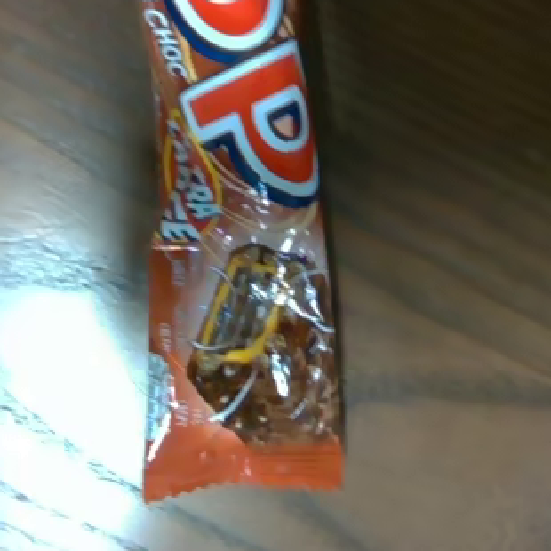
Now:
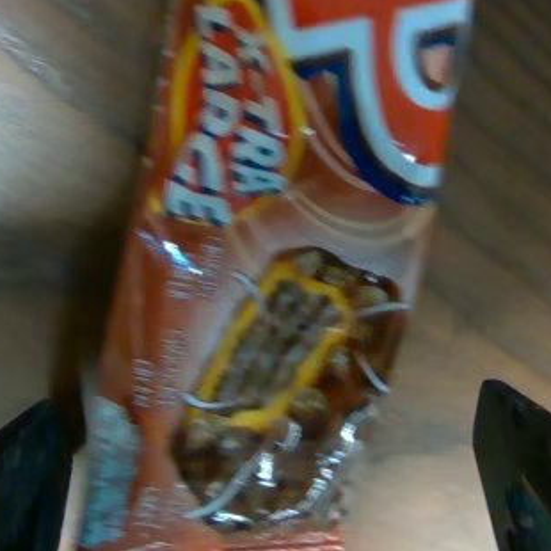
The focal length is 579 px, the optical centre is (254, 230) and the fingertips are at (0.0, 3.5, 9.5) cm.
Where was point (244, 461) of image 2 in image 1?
[241, 383]
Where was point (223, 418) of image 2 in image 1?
[219, 355]
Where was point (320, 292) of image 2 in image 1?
[264, 270]
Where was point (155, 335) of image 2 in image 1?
[169, 308]
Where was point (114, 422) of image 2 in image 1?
[157, 364]
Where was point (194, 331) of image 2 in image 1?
[192, 304]
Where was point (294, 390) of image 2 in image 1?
[265, 335]
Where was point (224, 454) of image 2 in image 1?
[226, 378]
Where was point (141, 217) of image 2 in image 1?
[151, 242]
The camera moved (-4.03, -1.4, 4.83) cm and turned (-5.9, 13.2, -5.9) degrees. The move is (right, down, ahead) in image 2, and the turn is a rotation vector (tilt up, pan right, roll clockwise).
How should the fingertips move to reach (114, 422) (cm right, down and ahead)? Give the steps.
Match in image 1: (157, 364)
Lens distortion: small
Without the rotation = (157, 364) rotated by (5.9, -13.2, 5.9) degrees = (4, 291)
Shift in y = 291 - 422 = -131 px
Pixels from centre = 291 - 230 = 61 px
Depth = (focal length * move down - pixels from centre * move ahead) / shift = (579 * (-1.4) - 61 * 4.83) / (-131) = (-810.6 - 294.63) / (-131) = -1105.23 / (-131) = 8.4 cm
Right of the camera = (x - centre x) * depth / focal length = (114 - 254) * 8.4 / 579 = -2.0 cm
Down from the camera = (y - centre y) * depth / focal length = (422 - 230) * 8.4 / 579 = 2.8 cm
From the fingertips = (right, down, depth) - fingertips = (-2.0, 2.8, 8.4) - (0.0, 3.5, 9.5) = (-2.0, -0.7, -1.1) cm
Between the fingers? maybe
